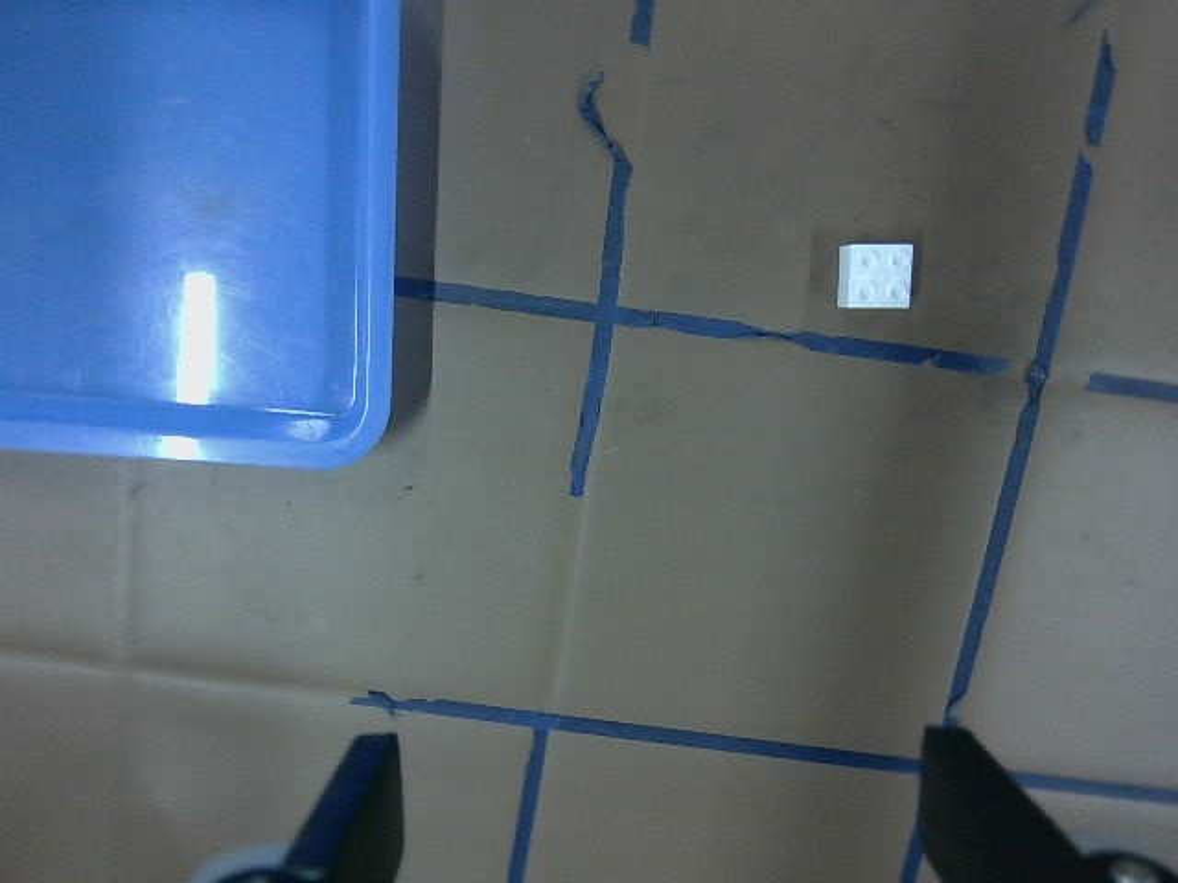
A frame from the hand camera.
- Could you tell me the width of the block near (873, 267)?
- 3.6 centimetres
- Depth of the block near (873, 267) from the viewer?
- 43.1 centimetres
